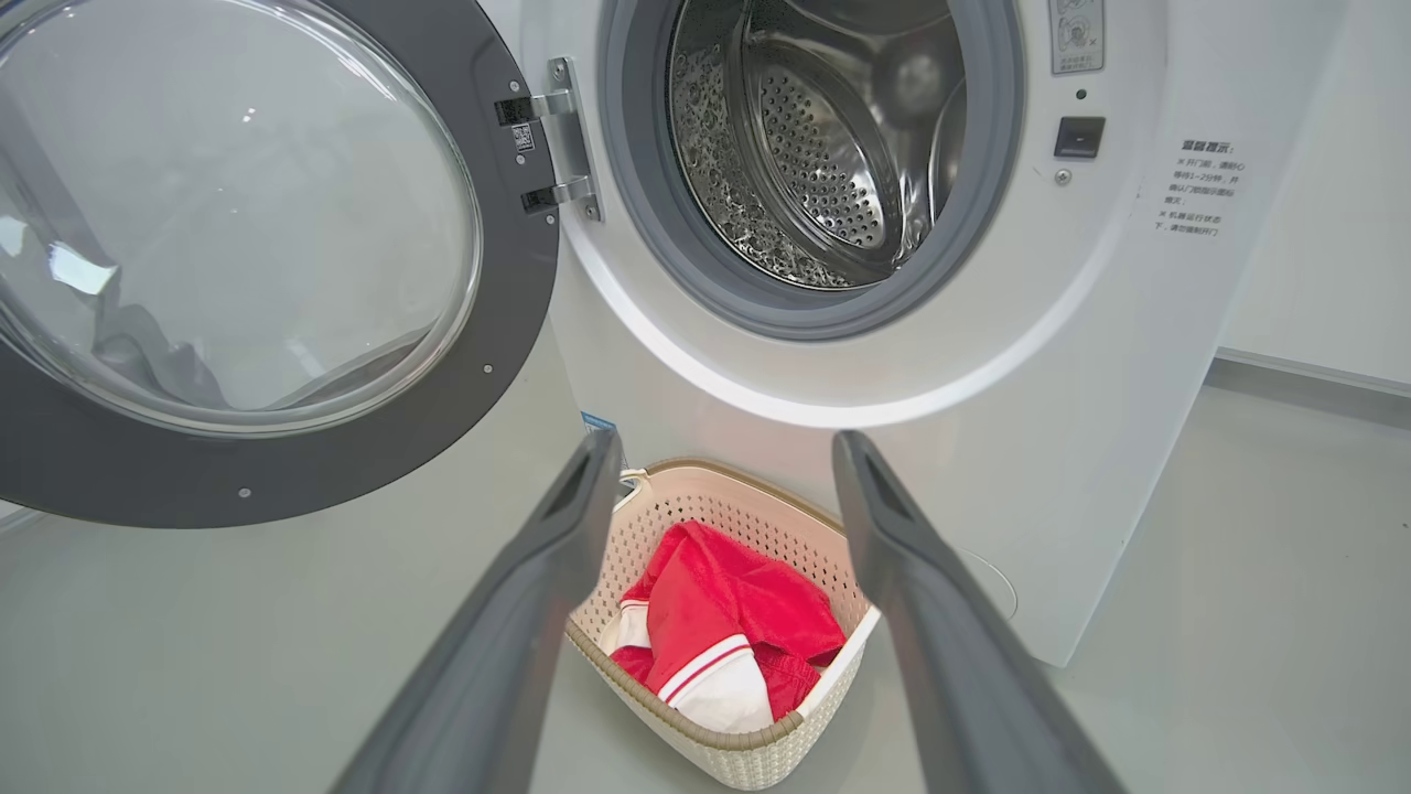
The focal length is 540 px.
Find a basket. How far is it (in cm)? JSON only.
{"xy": [702, 492], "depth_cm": 58.6}
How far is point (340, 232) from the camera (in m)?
0.370
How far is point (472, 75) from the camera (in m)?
0.397
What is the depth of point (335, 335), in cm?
38.9
